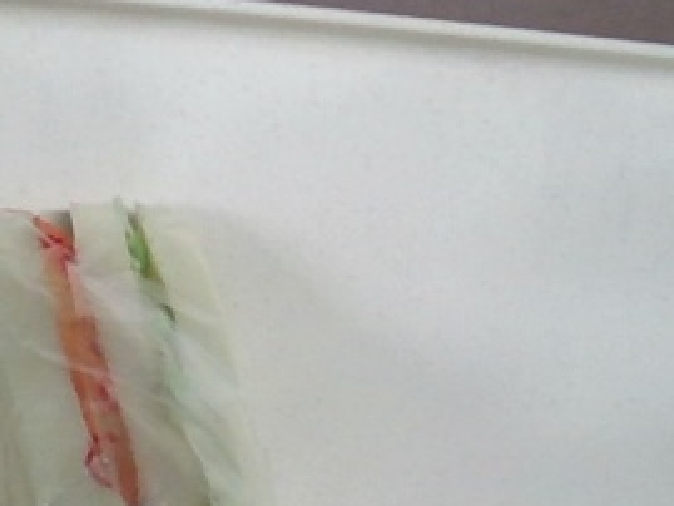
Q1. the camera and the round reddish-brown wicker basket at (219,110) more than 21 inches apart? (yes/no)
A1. This photo doesn't show any round reddish-brown wicker basket.

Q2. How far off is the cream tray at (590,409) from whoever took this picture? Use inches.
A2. Approximately 11.3 inches

